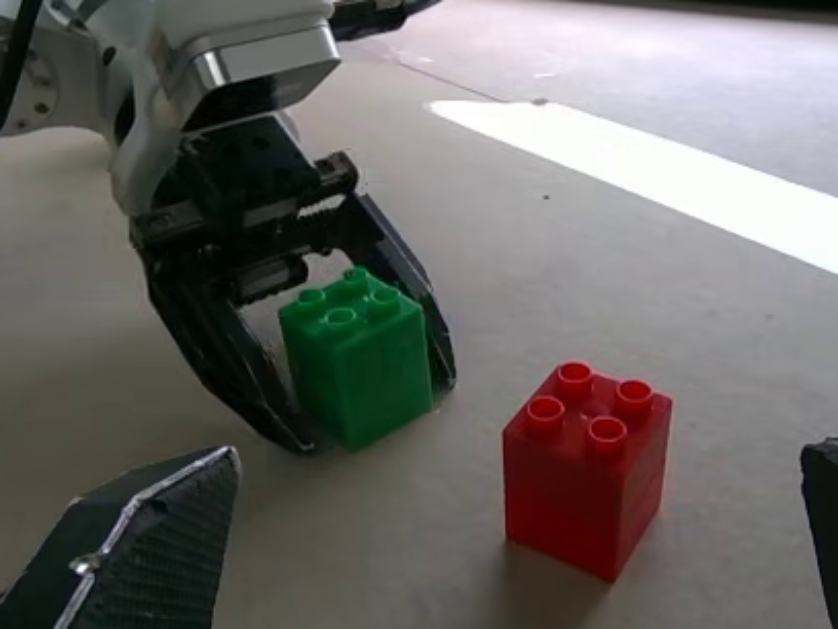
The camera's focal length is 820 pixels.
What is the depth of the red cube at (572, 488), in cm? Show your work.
True size ~ 4.5 cm
Endpoints: (545, 552), (619, 380)
Size in pixels = sqrt((619 - 545)**2 + (552 - 380)**2) = 187 px
Distance from the camera = focal length * true size / size in pixels = 820 * 4.5 / 187 = 19.7 cm
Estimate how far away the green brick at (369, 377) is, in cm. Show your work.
True size ~ 4.5 cm
Endpoints: (328, 286), (393, 428)
Size in pixels = sqrt((393 - 328)**2 + (428 - 286)**2) = 156 px
Distance from the camera = focal length * true size / size in pixels = 820 * 4.5 / 156 = 23.7 cm
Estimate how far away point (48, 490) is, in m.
0.231
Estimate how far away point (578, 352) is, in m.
0.266
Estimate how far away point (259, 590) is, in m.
0.198
